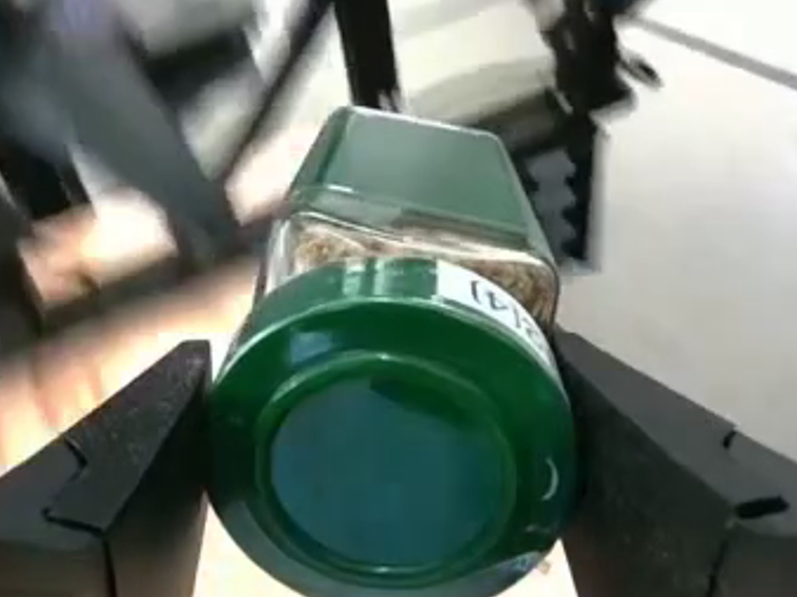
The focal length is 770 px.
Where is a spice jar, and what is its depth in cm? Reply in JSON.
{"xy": [392, 416], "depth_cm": 8.4}
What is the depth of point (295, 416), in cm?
8.5
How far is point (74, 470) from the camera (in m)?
0.068
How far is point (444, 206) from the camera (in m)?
0.113
